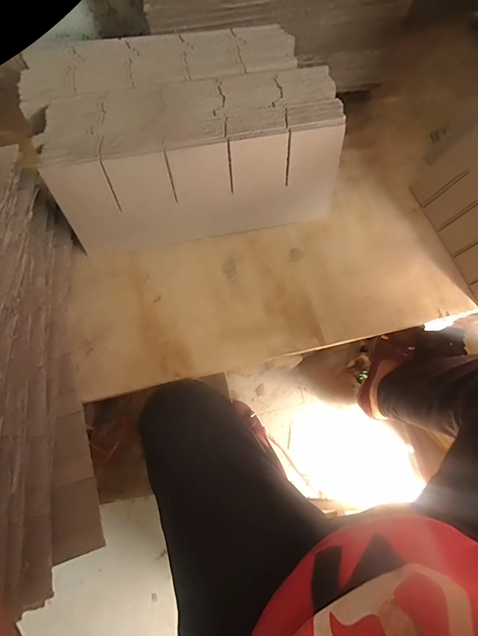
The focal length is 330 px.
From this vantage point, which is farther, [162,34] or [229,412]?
[162,34]

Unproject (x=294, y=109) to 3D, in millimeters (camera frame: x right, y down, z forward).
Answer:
(85, -322, 510)

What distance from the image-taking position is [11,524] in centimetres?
37.2

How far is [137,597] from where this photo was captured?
29.03 inches

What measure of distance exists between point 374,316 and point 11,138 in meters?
0.826

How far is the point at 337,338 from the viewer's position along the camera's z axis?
1.784ft

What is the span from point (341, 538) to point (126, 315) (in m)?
0.445

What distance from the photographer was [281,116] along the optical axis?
0.506 m

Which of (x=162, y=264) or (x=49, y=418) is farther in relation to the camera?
(x=162, y=264)

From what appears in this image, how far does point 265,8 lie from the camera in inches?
22.52

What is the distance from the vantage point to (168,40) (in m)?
0.581

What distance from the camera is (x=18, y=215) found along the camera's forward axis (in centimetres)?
47.9

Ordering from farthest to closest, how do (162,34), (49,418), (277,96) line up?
(162,34) > (277,96) > (49,418)

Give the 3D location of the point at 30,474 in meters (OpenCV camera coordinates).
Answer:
(-0.258, 0.195, 0.410)

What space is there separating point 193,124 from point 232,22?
0.245 metres

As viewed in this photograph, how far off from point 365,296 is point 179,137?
0.394m

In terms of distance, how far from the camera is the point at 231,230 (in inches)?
24.19

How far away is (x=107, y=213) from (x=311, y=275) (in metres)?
0.364

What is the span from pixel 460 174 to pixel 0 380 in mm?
777

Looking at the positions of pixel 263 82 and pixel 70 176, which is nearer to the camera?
pixel 70 176

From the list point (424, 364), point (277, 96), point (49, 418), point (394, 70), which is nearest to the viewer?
point (49, 418)

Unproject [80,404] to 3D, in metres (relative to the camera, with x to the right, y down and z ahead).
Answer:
(-0.241, 0.132, 0.504)

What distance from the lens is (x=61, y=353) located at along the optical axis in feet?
1.690
